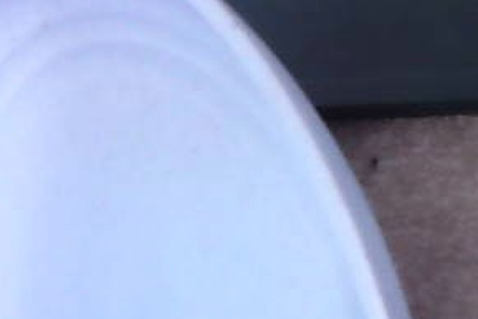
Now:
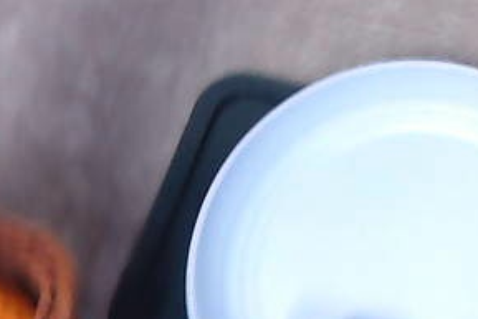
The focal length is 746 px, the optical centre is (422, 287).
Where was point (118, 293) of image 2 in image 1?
hidden
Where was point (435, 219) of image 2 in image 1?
out of view
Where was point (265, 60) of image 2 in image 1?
out of view
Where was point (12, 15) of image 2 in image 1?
out of view
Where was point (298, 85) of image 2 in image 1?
out of view
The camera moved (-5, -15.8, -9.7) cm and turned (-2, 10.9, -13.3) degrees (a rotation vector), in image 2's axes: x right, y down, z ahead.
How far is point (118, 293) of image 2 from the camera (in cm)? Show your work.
In image 1: hidden, so can't triangulate
Depth by eye ≈ 38.3 cm
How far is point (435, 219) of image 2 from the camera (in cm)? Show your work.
In image 1: out of view, so can't triangulate
Depth by eye ≈ 36.1 cm
